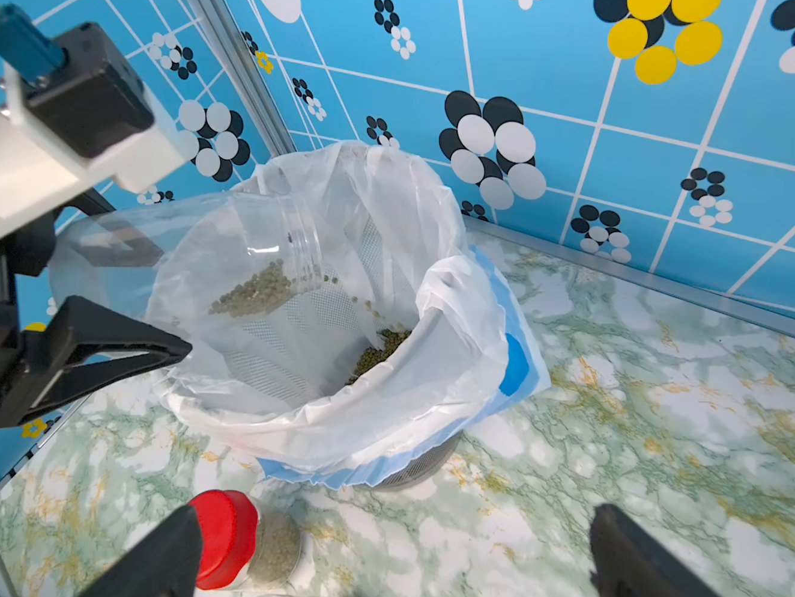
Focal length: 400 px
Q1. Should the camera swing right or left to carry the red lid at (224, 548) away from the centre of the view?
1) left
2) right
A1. 2

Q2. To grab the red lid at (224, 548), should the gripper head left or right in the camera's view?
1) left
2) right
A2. 1

